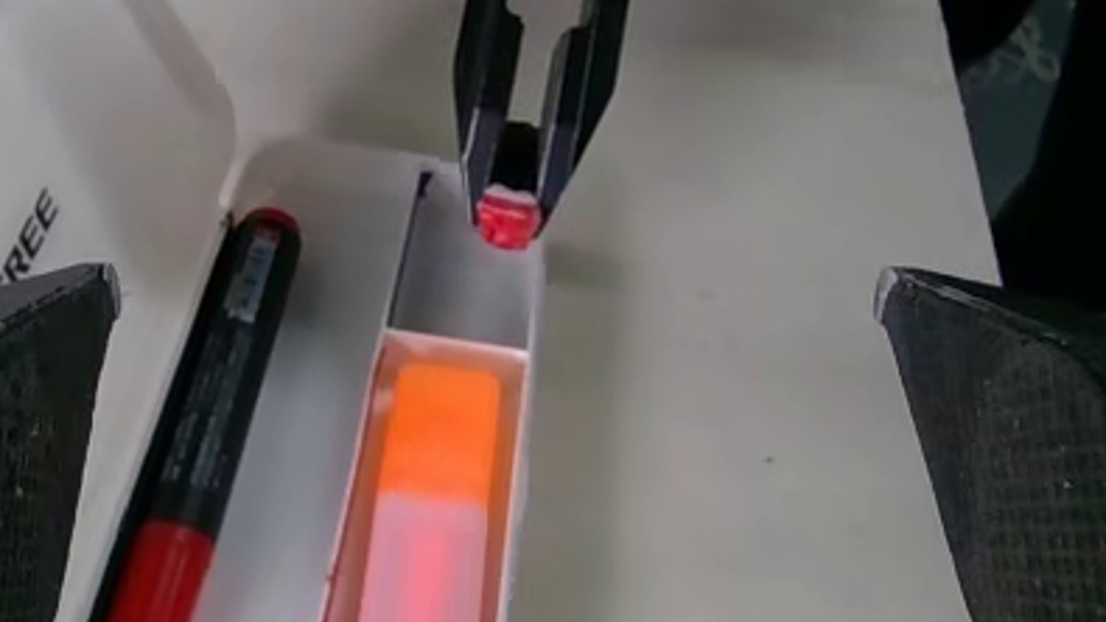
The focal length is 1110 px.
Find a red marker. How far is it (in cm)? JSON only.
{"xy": [200, 444], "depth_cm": 25.1}
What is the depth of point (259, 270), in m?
0.28
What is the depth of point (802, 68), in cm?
37.8
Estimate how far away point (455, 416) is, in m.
0.26
